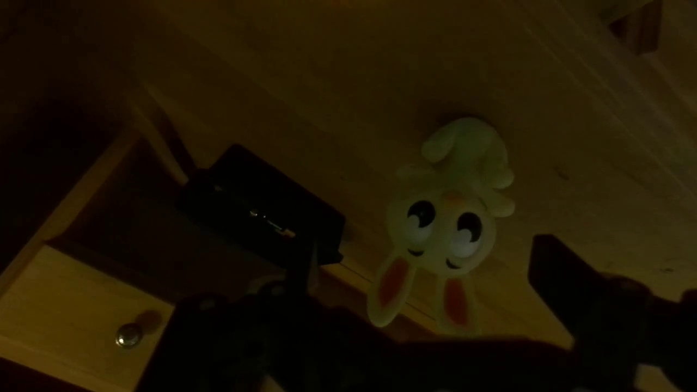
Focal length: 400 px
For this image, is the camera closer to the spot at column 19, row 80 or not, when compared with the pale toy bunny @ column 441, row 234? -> no
